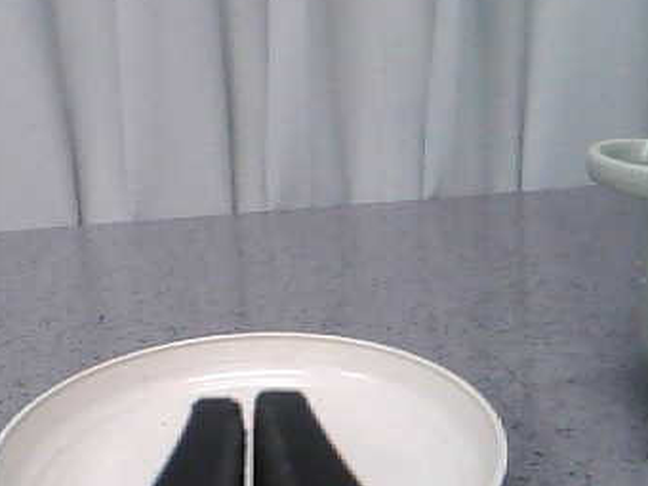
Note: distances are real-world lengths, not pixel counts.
The distance separating the spot at pixel (403,20) and the spot at pixel (71,20) is roughly 26.5cm.
The distance separating the spot at pixel (147,199) and the spot at pixel (168,23) is roughly 14.4cm.
The distance separating the spot at pixel (63,56) and the spot at pixel (359,347) is roughly 42.3cm.
Seen from the camera, of the spot at pixel (359,347) and the spot at pixel (147,199) the further one is the spot at pixel (147,199).
Measured from the camera, the spot at pixel (63,56) is 74.3cm away.
The distance between the lens and the spot at pixel (403,20) is 76.3cm.
From the viewpoint of this photo, the spot at pixel (71,20) is 73.4cm away.
The spot at pixel (538,2) is at a depth of 76.7cm.
